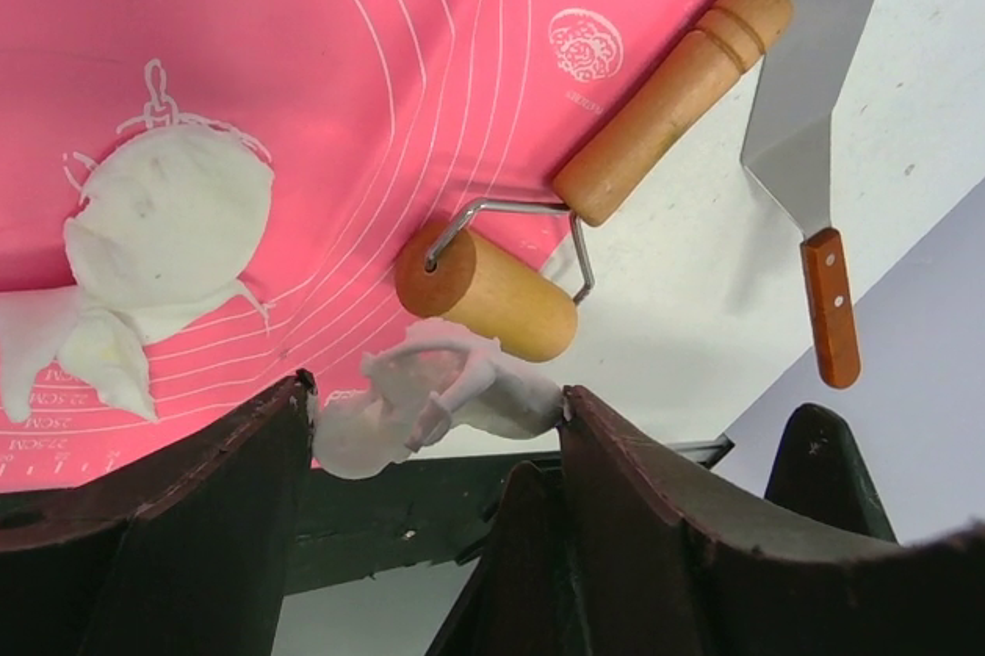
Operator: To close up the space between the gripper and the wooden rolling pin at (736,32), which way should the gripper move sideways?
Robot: right
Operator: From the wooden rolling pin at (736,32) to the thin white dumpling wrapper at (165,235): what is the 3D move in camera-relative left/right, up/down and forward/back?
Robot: left by 19.9 cm, then down by 8.5 cm, then back by 4.9 cm
